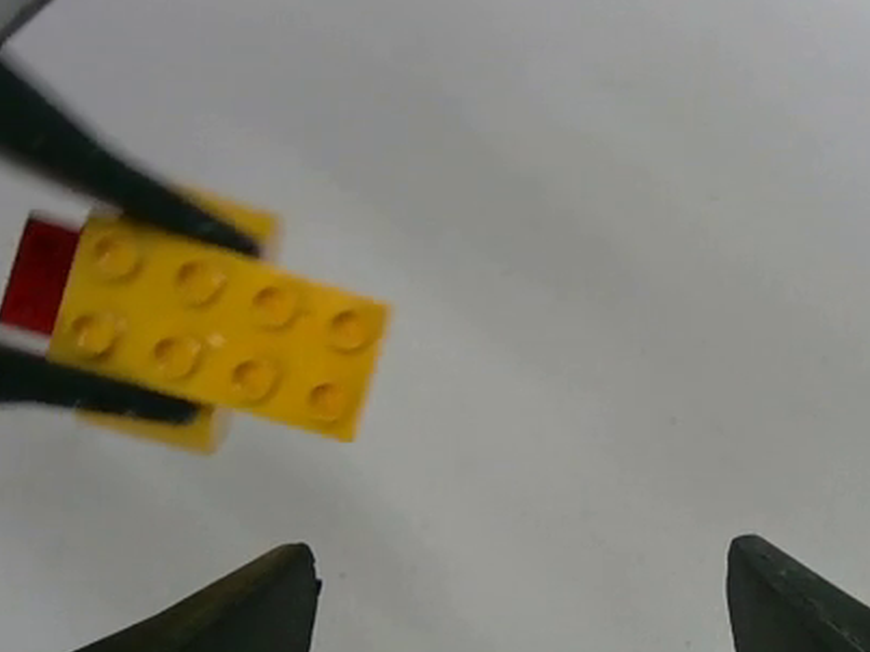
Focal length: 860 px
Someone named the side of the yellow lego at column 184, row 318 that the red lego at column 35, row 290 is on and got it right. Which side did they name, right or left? left
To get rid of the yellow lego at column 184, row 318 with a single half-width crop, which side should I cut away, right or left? left
